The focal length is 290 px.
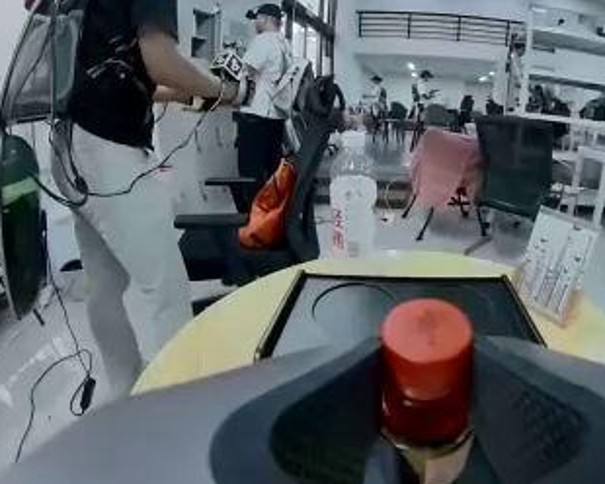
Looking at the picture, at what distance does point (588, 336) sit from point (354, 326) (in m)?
0.306

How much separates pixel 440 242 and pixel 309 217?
1250mm

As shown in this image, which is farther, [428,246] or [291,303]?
[428,246]

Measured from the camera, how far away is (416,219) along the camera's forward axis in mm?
2427

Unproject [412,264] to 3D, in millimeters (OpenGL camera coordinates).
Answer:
(181, -42, -478)

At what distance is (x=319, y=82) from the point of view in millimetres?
1040

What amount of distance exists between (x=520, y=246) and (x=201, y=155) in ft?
9.156

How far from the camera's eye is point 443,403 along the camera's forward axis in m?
0.100

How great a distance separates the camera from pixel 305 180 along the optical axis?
44.02 inches

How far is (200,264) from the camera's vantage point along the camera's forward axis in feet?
3.682

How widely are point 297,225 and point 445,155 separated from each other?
119.2 cm

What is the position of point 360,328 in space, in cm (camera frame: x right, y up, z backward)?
(5.0, -8.2, -27.3)

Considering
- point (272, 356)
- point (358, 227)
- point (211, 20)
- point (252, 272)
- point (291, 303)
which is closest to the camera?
point (272, 356)

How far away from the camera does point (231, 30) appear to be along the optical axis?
242.1 cm

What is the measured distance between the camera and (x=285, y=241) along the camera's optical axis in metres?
1.189

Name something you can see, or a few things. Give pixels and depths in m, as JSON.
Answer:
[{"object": "small bottle", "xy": [428, 397], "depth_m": 0.101}]

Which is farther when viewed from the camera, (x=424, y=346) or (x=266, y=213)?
(x=266, y=213)

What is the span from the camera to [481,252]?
5.946 ft
